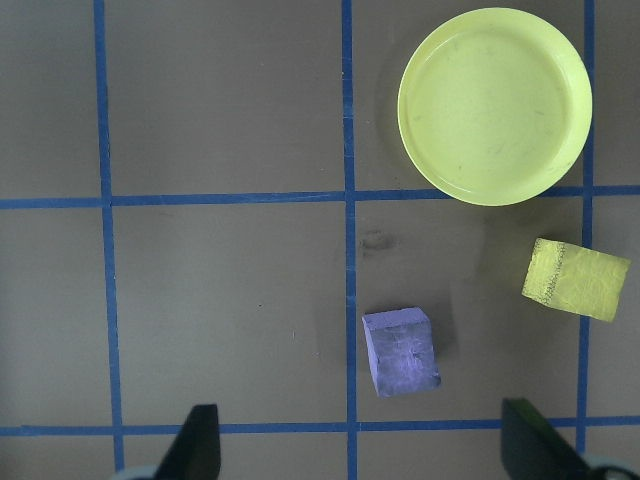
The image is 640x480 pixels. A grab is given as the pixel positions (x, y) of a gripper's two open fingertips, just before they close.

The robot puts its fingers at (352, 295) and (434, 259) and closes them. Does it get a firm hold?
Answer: No

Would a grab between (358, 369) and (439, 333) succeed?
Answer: Yes

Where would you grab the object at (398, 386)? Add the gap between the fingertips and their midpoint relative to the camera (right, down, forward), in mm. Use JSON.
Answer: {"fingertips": [[360, 354], [438, 342]], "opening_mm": 75, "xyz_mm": [72, 104, 440]}

